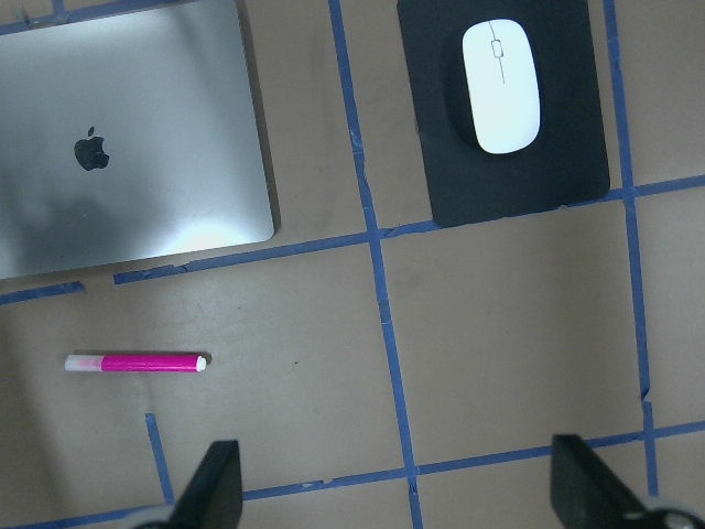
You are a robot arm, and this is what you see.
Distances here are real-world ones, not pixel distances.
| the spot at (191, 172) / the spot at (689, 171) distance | 0.45 m |
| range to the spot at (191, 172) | 0.46 m |
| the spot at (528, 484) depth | 0.51 m |
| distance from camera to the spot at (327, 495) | 0.52 m |
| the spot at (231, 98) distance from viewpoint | 0.45 m |
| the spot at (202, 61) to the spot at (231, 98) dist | 0.04 m |
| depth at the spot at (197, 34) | 0.44 m |
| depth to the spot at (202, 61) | 0.44 m |
